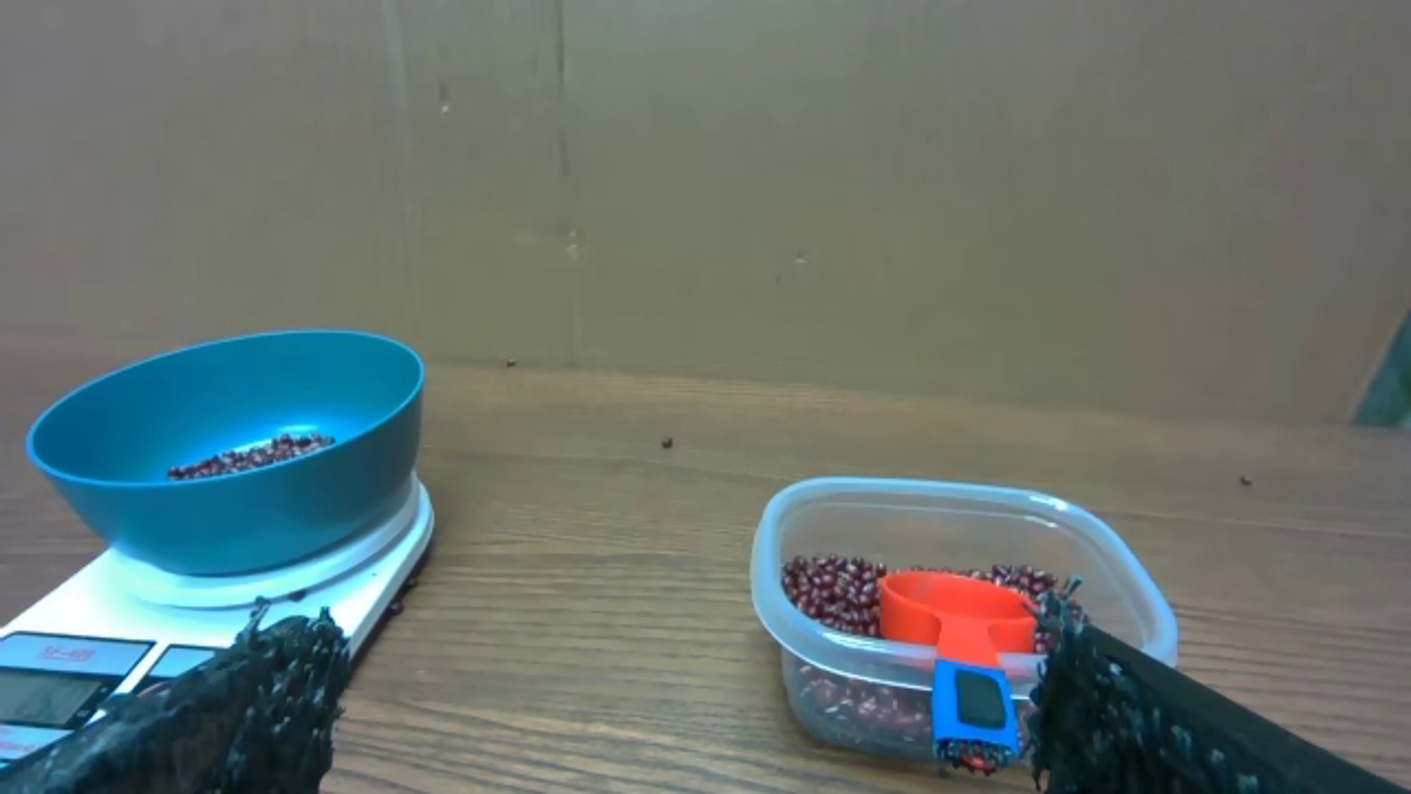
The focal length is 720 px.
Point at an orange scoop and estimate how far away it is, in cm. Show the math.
Pixel: (986, 629)
Edges: (880, 603), (1033, 633)
Apparent size = sqrt((1033 - 880)**2 + (633 - 603)**2) = 156 px
True size ~ 6.1 cm
Distance = focal length * true size / apparent size = 720 * 6.1 / 156 = 28.2 cm
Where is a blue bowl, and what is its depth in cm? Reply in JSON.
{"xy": [228, 393], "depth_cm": 41.2}
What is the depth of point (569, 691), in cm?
32.1
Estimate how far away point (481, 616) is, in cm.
36.2
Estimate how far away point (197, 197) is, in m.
0.627
